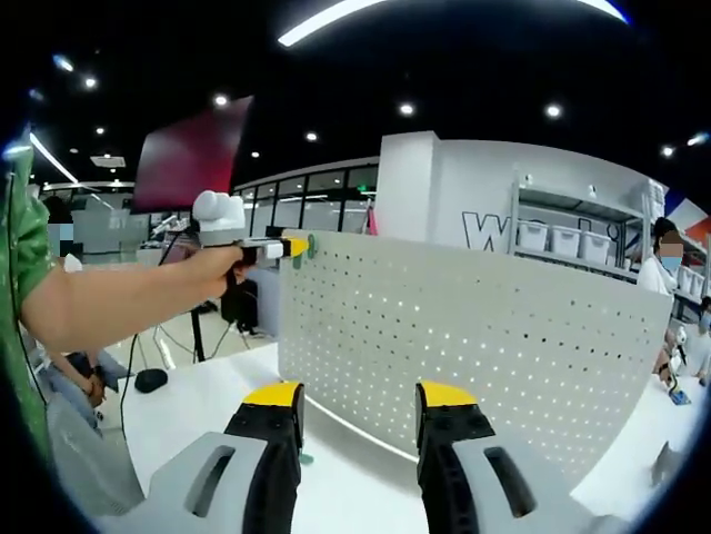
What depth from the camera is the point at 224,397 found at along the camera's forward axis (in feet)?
1.342

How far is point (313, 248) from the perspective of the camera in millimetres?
423

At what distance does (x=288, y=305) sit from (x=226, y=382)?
0.869ft

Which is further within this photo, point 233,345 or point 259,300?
point 259,300

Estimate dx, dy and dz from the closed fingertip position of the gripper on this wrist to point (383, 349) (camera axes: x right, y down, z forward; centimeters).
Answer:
(2.7, 6.0, 22.1)

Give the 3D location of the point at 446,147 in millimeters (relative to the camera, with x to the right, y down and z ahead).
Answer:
(1110, -1634, 2539)

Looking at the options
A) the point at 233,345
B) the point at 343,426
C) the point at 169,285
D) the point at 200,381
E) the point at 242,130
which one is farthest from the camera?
the point at 233,345

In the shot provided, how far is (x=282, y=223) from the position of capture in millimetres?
4853

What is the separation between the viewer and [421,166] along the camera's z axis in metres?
2.469

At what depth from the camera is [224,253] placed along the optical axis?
0.272 metres

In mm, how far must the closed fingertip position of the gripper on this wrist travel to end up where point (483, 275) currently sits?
199

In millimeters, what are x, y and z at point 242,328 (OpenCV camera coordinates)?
(-1329, 612, 2396)

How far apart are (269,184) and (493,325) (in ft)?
18.888

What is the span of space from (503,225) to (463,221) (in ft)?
1.593

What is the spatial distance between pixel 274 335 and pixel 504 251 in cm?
270.2

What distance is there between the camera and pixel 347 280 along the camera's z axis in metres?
0.384

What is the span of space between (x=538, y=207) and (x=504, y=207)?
411mm

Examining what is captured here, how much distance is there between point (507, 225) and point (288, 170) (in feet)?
14.382

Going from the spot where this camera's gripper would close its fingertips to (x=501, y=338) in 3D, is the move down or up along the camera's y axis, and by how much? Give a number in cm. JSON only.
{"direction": "down", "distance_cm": 2.3}

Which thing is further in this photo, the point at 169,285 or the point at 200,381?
the point at 200,381

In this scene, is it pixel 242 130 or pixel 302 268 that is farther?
pixel 242 130

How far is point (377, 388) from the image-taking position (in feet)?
1.179

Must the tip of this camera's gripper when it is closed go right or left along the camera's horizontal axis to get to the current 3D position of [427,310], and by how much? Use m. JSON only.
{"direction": "right", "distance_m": 0.080}

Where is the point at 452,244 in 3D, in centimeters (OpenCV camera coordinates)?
(109.9, -36.3, 259.7)

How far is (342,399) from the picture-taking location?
1.340ft

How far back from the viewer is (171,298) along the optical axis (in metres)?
0.229

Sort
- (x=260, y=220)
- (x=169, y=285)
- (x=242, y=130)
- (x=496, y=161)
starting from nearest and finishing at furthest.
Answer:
1. (x=169, y=285)
2. (x=242, y=130)
3. (x=496, y=161)
4. (x=260, y=220)
